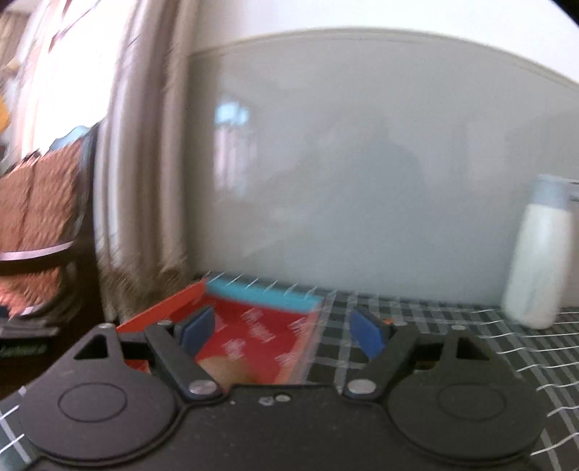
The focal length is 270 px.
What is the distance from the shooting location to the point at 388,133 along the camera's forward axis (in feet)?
1.47

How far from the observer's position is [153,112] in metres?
0.50

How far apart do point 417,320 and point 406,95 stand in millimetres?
411

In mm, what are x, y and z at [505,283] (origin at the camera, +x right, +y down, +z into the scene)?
(455, 73, 414)

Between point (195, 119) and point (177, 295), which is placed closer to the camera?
point (177, 295)

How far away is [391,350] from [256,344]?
10.49 inches

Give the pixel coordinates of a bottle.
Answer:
(539, 253)

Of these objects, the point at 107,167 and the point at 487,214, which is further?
the point at 107,167

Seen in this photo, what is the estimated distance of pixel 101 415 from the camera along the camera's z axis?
0.04 m

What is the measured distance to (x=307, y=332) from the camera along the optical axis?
25.7 cm

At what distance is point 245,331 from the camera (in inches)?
13.50

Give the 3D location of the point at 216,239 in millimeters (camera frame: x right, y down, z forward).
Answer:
(-152, -19, 596)

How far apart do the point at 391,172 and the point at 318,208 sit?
6.14 inches

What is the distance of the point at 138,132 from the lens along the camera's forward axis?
0.47 metres

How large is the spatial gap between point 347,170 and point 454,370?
47.1 centimetres

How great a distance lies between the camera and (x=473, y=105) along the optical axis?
378mm

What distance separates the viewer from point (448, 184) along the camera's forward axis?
0.43 meters

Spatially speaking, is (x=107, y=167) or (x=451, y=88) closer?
(x=451, y=88)
